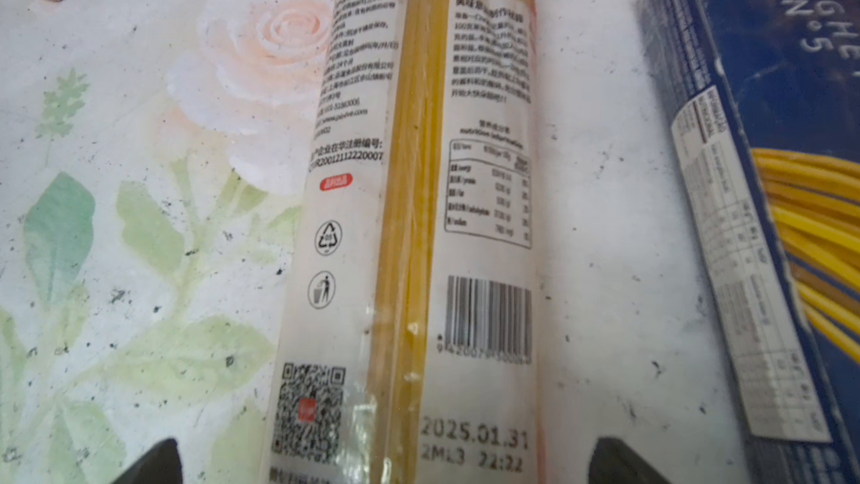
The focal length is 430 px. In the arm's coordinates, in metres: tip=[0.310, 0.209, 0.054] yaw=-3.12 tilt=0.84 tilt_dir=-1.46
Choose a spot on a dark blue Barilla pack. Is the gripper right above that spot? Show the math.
Dark blue Barilla pack: pixel (845, 212)
Going straight down, the gripper lands at: (390, 454)
Offset right in the image ≈ 0.122 m
Offset up in the image ≈ 0.053 m
Image right, in the arm's axes = (cos(yaw), sin(yaw)) = (cos(-3.12), sin(-3.12)) = (-1.000, -0.022)
Image up, in the arm's axes = (-sin(yaw), cos(yaw)) = (0.022, -1.000)
Move = offset right * image right + offset up * image up = 0.122 * (-1.000, -0.022) + 0.053 * (0.022, -1.000) = (-0.121, -0.056) m
New position = tip + move = (0.310, 0.209) + (-0.121, -0.056) = (0.189, 0.153) m
Length of the move = sqrt((-0.121)^2 + (-0.056)^2) = 0.133 m
Lined up (within 0.02 m)? 0.133 >= 0.02, so no
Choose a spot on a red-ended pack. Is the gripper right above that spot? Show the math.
Red-ended pack: pixel (423, 212)
Going straight down, the gripper lands at: (390, 454)
Offset right in the image ≈ 0.011 m
Offset up in the image ≈ 0.062 m
Image right, in the arm's axes = (cos(yaw), sin(yaw)) = (cos(-3.12), sin(-3.12)) = (-1.000, -0.022)
Image up, in the arm's axes = (-sin(yaw), cos(yaw)) = (0.022, -1.000)
Move = offset right * image right + offset up * image up = 0.011 * (-1.000, -0.022) + 0.062 * (0.022, -1.000) = (-0.010, -0.062) m
New position = tip + move = (0.310, 0.209) + (-0.010, -0.062) = (0.300, 0.147) m
Length of the move = sqrt((-0.010)^2 + (-0.062)^2) = 0.063 m
Lined up (within 0.02 m)? 0.063 >= 0.02, so no
